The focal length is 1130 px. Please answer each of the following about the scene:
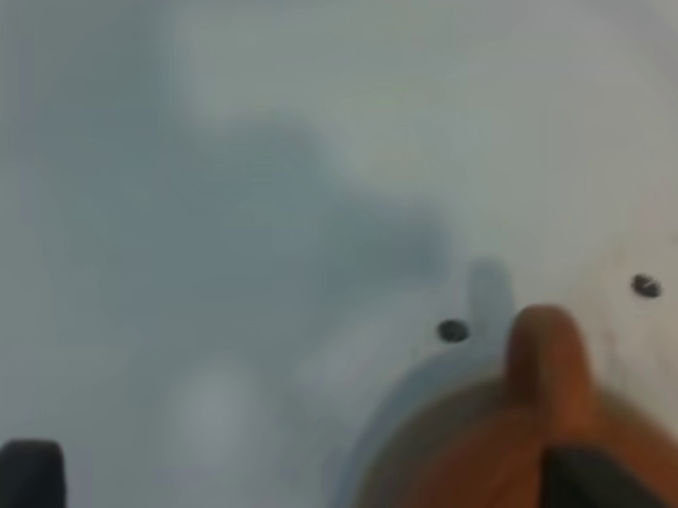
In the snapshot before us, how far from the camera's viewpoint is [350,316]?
1.167 feet

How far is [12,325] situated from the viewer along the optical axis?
34.7cm

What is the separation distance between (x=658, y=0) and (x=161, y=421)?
0.22 metres

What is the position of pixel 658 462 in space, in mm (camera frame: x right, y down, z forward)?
(80, 52, 293)

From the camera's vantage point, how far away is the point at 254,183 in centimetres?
36.7

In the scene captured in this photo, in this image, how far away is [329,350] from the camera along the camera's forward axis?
1.154 feet

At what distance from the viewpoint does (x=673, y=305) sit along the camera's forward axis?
362mm

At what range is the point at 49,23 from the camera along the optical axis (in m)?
0.38

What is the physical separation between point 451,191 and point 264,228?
0.205 feet

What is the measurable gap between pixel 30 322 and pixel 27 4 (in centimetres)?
11.0

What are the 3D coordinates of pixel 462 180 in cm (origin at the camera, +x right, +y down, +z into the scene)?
(4.0, -2.4, 37.4)

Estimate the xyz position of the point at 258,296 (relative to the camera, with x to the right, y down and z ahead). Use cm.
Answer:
(-2.5, 1.3, 35.6)

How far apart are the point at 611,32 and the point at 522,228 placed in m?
0.08

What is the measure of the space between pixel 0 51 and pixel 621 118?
208 millimetres

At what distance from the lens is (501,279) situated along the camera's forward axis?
0.36 meters

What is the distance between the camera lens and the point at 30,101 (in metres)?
0.37

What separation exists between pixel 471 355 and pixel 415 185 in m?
0.06

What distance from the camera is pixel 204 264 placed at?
358 mm
